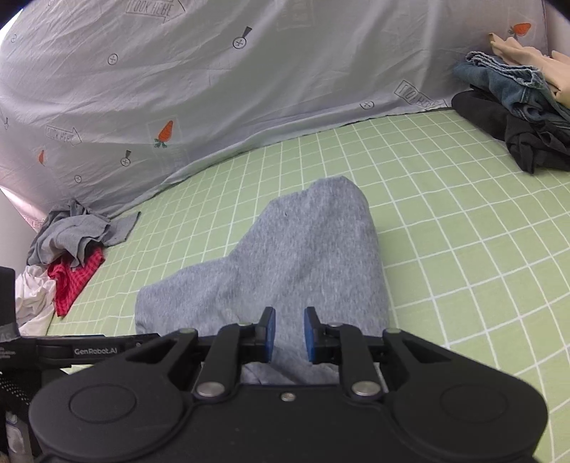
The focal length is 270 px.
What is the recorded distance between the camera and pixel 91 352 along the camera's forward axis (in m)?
0.151

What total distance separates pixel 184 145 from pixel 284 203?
420 millimetres

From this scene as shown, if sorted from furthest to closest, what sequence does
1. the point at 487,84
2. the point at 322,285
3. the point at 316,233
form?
the point at 487,84 > the point at 316,233 > the point at 322,285

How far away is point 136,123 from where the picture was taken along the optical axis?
486mm

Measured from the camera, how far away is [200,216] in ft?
1.462

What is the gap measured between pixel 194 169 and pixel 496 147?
0.616m

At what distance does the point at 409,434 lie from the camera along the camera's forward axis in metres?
0.039

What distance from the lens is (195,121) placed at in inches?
20.19

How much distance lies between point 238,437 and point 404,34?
573mm

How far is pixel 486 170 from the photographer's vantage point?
0.925 ft

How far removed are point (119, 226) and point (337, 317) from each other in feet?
1.970

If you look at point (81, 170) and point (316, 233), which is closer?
point (316, 233)

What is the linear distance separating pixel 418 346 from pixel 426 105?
547 mm

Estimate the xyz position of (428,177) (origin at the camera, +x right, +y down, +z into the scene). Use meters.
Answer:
(0.184, -0.095, 0.313)

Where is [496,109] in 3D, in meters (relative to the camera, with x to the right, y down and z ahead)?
(0.311, -0.209, 0.270)

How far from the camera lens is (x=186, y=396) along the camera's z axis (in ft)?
0.169

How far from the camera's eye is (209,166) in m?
0.585

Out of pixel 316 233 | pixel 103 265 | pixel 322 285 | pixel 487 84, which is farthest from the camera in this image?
pixel 103 265

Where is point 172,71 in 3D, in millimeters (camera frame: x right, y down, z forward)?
(-245, -364, 420)

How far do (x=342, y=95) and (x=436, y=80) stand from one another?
0.203 meters

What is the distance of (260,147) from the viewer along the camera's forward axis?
1.813 feet

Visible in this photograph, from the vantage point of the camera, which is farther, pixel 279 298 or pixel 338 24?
pixel 338 24

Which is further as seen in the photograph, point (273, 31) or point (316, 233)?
point (273, 31)
